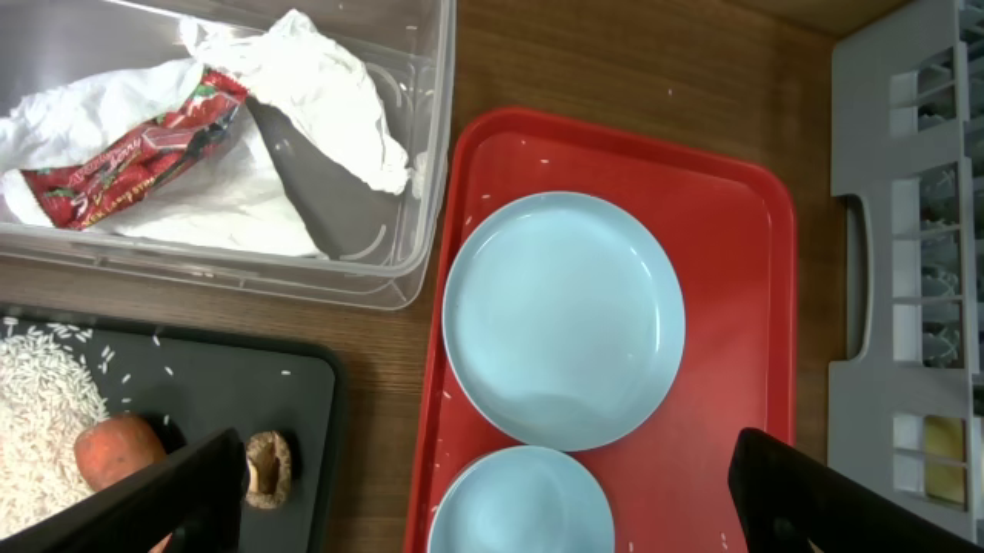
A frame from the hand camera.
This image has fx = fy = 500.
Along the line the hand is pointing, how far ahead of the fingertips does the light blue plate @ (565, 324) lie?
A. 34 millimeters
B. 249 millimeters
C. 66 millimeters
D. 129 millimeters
B
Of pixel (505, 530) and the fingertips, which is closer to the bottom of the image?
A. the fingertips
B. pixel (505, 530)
B
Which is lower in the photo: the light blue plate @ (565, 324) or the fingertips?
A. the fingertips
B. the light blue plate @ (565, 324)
A
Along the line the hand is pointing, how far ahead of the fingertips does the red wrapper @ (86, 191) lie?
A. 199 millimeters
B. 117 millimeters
A
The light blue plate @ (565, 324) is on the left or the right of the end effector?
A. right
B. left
A
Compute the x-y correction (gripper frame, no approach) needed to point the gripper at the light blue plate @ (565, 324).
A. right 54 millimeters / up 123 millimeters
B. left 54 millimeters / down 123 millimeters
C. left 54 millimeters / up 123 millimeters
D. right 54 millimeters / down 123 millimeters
D
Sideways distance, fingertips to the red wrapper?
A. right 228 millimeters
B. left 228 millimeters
B
